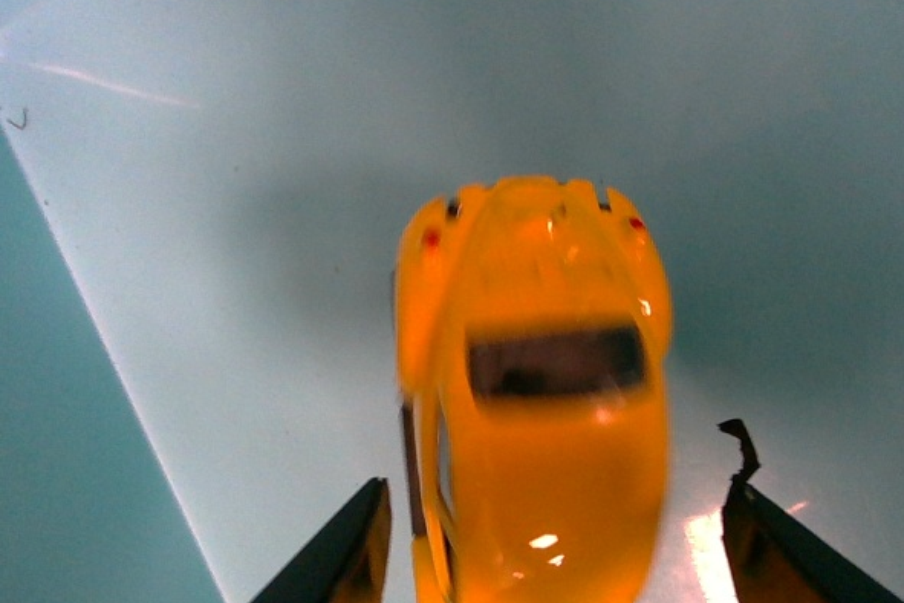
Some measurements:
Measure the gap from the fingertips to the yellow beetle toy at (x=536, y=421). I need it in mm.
23
